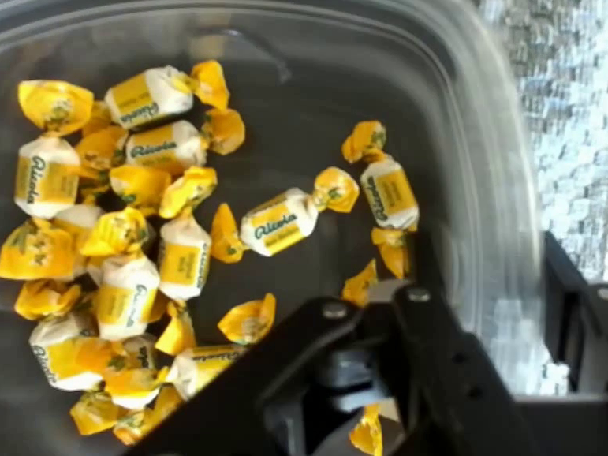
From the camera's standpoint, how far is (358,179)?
7.26 inches

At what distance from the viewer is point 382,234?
178 millimetres

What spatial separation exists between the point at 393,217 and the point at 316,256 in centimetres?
3.0

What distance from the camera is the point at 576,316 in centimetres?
12.3

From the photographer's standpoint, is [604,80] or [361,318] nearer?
[361,318]

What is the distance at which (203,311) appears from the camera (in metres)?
0.19

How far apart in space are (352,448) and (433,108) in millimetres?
107

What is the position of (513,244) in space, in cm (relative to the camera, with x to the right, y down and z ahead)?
(5.6, 0.4, 15.0)

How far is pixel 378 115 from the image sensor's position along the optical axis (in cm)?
18.3

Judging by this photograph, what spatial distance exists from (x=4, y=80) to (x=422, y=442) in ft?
0.55

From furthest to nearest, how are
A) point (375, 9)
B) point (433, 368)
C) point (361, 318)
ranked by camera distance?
point (375, 9) → point (361, 318) → point (433, 368)

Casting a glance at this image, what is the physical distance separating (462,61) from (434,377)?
3.98 inches

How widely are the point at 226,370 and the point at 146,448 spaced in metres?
0.02

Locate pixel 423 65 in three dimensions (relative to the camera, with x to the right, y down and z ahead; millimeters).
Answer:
(36, -49, 171)

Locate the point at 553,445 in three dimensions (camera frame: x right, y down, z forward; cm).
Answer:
(3.7, 3.2, 8.2)

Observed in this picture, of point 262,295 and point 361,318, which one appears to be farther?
point 262,295

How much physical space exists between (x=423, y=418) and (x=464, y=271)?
0.08 m

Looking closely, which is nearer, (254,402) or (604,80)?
(254,402)

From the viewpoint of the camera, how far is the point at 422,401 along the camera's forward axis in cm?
9.6

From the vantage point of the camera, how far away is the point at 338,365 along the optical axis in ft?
0.38

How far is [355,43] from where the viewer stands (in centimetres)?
17.7

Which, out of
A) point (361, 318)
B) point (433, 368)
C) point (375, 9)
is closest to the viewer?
point (433, 368)

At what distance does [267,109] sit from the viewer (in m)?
0.19
